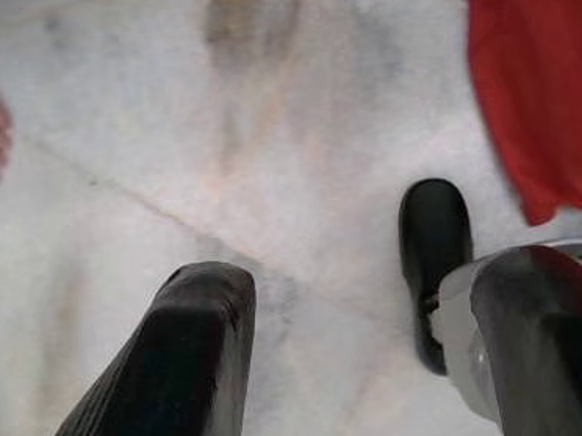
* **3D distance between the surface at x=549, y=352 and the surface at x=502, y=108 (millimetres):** 558
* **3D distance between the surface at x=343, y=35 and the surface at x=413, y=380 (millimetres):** 355
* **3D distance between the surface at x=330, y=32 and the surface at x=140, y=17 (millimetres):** 196
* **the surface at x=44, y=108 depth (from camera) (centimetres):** 68.1
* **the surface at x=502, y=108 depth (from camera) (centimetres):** 59.1
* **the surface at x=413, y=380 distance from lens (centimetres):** 63.8
